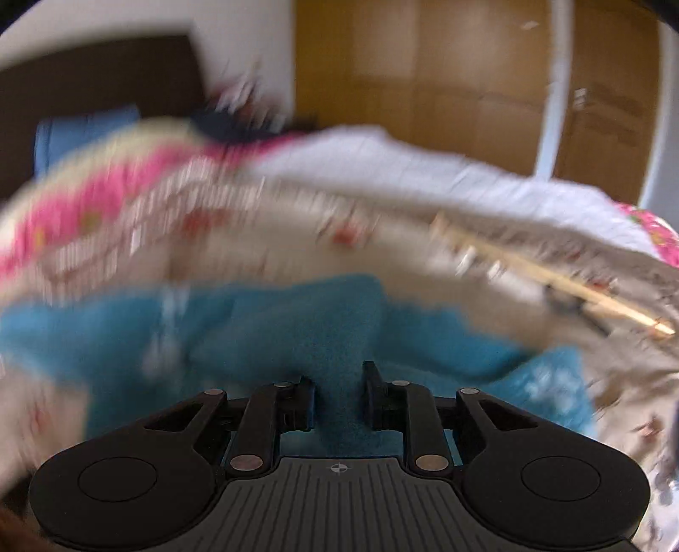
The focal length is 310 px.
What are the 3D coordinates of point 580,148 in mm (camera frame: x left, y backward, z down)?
(-1745, -1640, -1054)

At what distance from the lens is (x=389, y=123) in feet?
5.52

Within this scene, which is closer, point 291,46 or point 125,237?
point 125,237

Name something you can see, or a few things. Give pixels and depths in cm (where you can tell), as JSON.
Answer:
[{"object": "thin wooden stick", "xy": [564, 284], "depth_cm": 37.4}, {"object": "dark headboard", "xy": [97, 89]}, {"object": "blue fleece garment", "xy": [339, 335]}]

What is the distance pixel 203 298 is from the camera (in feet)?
0.97

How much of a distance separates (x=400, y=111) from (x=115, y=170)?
1588 mm

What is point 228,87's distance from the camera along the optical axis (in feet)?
3.67

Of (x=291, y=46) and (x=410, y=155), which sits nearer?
(x=410, y=155)

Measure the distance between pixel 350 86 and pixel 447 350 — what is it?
6.113 feet

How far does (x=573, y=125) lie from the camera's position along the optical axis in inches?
61.90

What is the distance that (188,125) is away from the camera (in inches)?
31.48

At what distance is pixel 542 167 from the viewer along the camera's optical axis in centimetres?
159.7

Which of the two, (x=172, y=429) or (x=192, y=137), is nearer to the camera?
(x=172, y=429)

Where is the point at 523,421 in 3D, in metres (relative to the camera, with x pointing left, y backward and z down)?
(-0.047, -0.067, 0.033)

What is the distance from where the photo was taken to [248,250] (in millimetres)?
425

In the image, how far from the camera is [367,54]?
1.45 metres

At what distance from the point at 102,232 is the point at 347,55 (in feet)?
5.63

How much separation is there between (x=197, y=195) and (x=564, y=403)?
64.4cm
